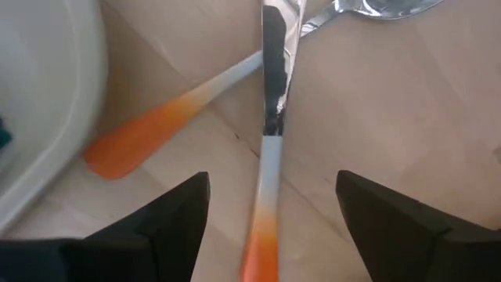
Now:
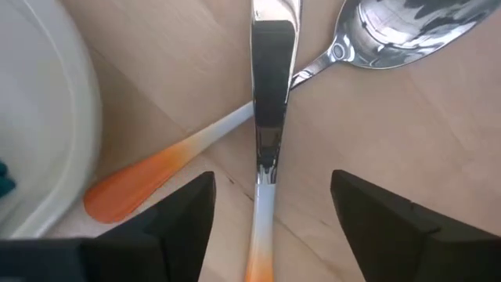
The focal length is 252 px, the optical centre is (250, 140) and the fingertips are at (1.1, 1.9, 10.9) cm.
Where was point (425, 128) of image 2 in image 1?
[426, 84]
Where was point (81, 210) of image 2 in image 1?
[81, 167]
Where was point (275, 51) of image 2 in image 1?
out of view
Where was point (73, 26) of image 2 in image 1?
out of view
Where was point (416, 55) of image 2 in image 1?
[422, 5]
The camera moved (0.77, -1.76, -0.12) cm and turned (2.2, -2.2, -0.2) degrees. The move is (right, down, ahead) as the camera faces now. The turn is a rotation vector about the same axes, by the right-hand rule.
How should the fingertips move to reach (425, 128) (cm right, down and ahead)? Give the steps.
Match in image 1: (426, 84)
Lens distortion: small
Without the rotation = (426, 84) rotated by (-2.2, 2.2, 0.2) degrees = (440, 93)
Disparity in y = 93 - 128 = -35 px
Pixels from centre = 93 - 140 = -47 px
Depth = (focal length × move down - pixels from centre × move ahead) / disparity = (252 × (-1.76) - (-47) × (-0.12)) / (-35) = (-443.52 - 5.64) / (-35) = -449.16 / (-35) = 12.8 cm
Right of the camera = (x - centre x) × depth / focal length = (425 - 250) × 12.8 / 252 = 8.9 cm
Down from the camera = (y - centre y) × depth / focal length = (128 - 140) × 12.8 / 252 = -0.6 cm
Offset = (right, down, depth) - fingertips = (8.9, -0.6, 12.8) - (1.1, 1.9, 10.9) = (7.8, -2.5, 1.9) cm
Between the fingers? no
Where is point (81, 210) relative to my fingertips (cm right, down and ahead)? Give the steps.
Match in image 1: (81, 167)
Lens distortion: small
Without the rotation = (81, 167) rotated by (-2.2, 2.2, 0.2) degrees = (94, 175)
Disparity in y = 175 - 210 = -35 px
Pixels from centre = 175 - 140 = 35 px
Depth = (focal length × move down - pixels from centre × move ahead) / disparity = (252 × (-1.76) - 35 × (-0.12)) / (-35) = (-443.52 - (-4.2)) / (-35) = -439.32 / (-35) = 12.6 cm
Right of the camera = (x - centre x) × depth / focal length = (81 - 250) × 12.6 / 252 = -8.5 cm
Down from the camera = (y - centre y) × depth / focal length = (210 - 140) × 12.6 / 252 = 3.5 cm
Offset = (right, down, depth) - fingertips = (-8.5, 3.5, 12.6) - (1.1, 1.9, 10.9) = (-9.6, 1.6, 1.7) cm
Between the fingers? no
